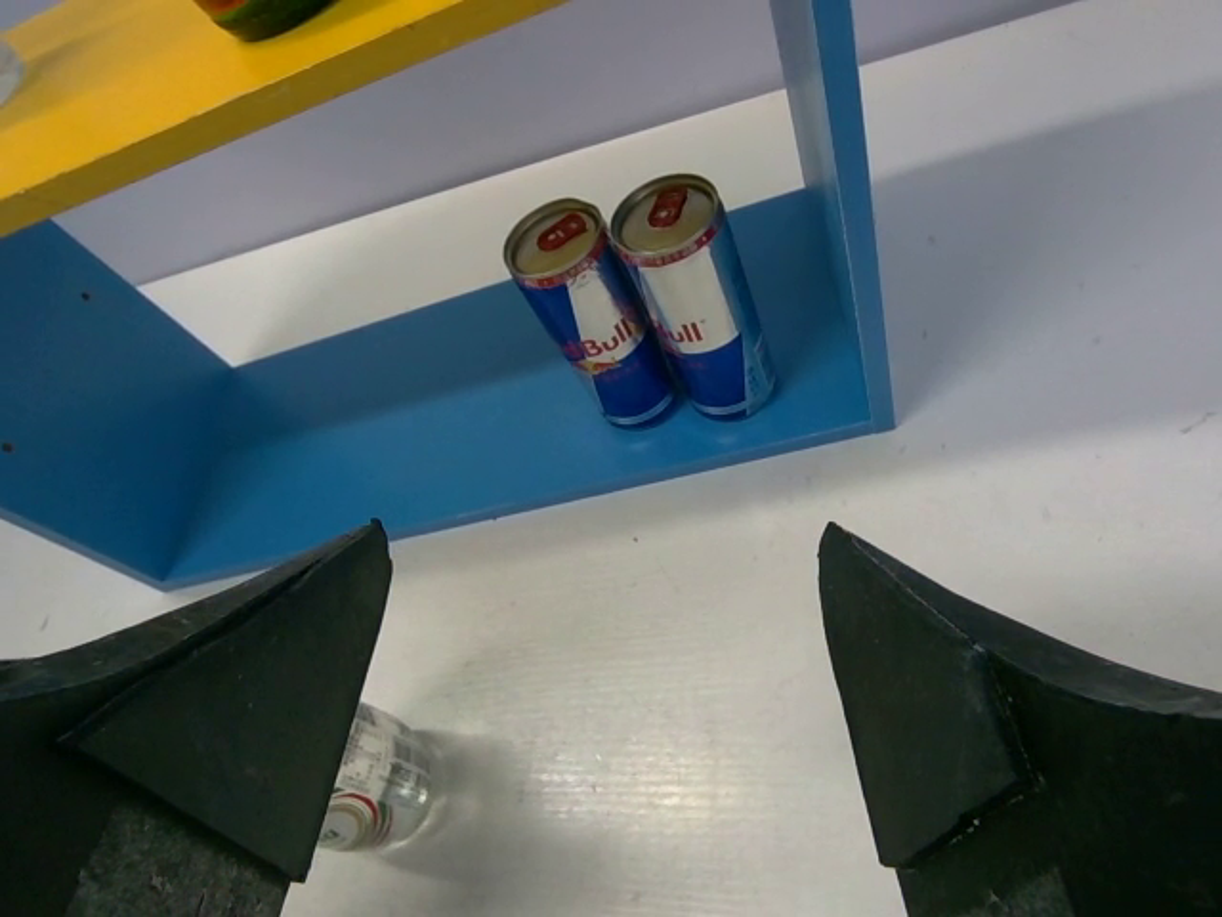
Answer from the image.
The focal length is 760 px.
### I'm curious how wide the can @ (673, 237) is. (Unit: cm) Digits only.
4.7

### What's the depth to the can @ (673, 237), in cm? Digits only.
33.2

